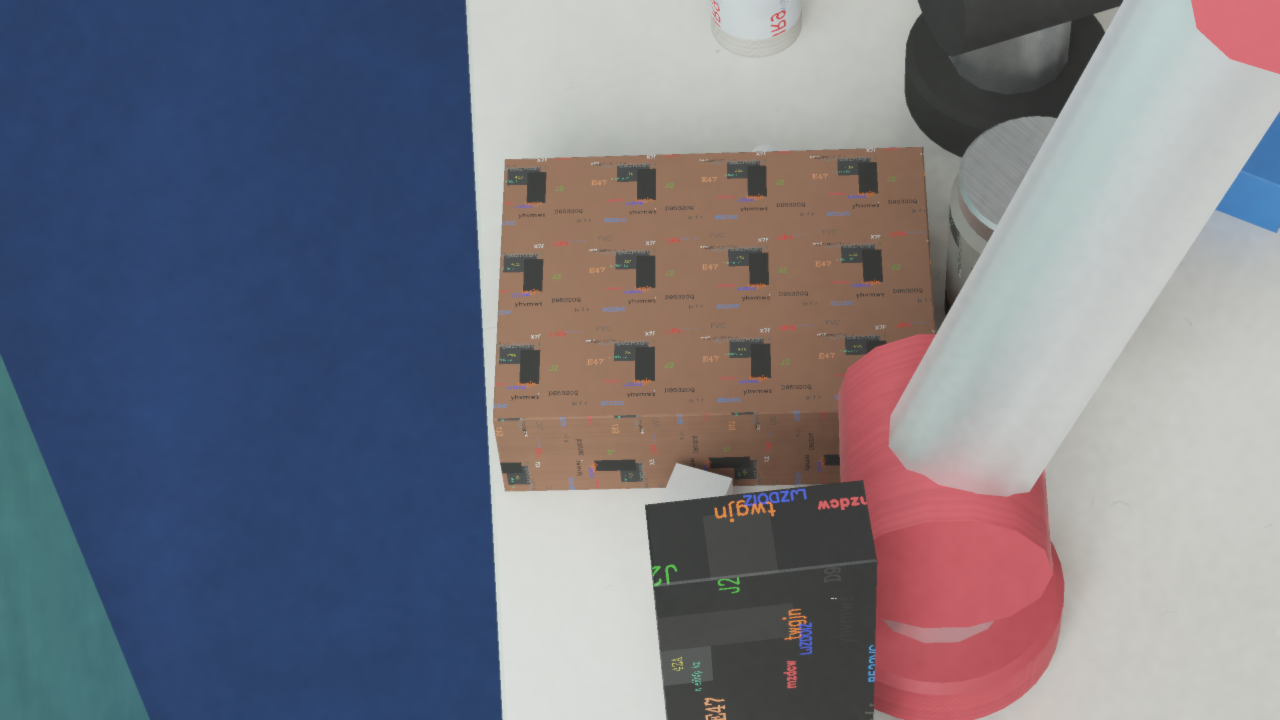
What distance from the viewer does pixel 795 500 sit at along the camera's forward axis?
3.668ft

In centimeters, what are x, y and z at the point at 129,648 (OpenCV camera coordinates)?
(-43.8, 24.8, 242.5)

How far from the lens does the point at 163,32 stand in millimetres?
2843

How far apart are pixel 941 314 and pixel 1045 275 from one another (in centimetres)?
35.7

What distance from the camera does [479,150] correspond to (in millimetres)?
1494

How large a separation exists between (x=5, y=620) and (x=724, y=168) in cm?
67.6

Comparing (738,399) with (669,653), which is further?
(738,399)

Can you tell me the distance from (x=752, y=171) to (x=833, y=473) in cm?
15.8

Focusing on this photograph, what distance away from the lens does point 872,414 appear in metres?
1.20

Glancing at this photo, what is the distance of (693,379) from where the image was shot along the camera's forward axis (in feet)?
4.34

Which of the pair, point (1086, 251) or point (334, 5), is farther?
point (334, 5)

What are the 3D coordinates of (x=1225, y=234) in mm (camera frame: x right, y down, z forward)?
(297, -64, 1434)

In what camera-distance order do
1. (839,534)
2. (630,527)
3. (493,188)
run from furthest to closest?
(493,188), (630,527), (839,534)

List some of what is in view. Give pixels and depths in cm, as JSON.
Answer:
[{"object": "box", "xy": [698, 310], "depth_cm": 134.7}]

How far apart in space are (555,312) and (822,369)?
132mm

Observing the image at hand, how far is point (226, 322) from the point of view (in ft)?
8.61

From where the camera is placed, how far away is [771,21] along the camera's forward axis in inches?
59.04

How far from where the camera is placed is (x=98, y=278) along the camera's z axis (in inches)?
104.87
